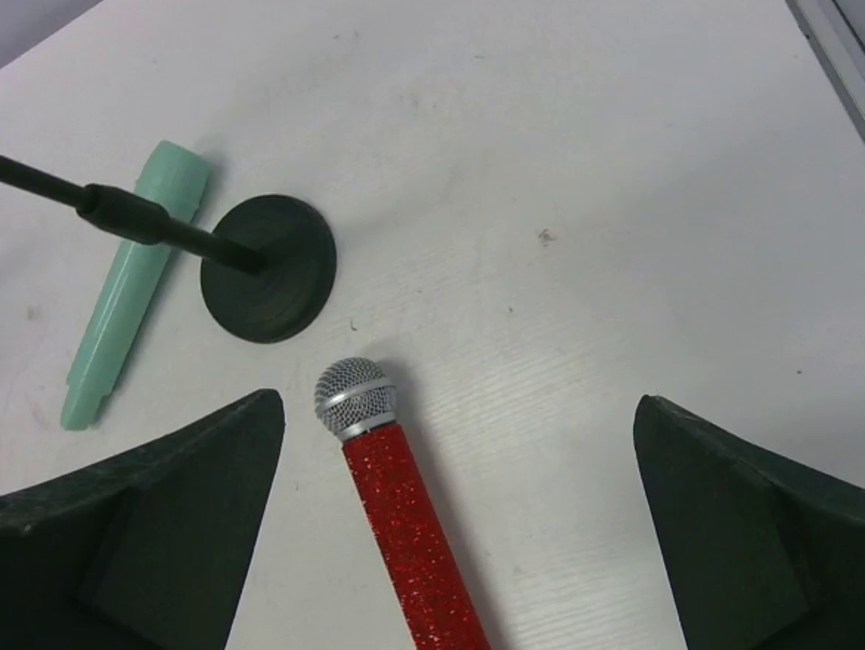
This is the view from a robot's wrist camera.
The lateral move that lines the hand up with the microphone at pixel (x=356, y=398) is 63 mm to the left.
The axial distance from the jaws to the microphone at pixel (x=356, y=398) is 108 mm.
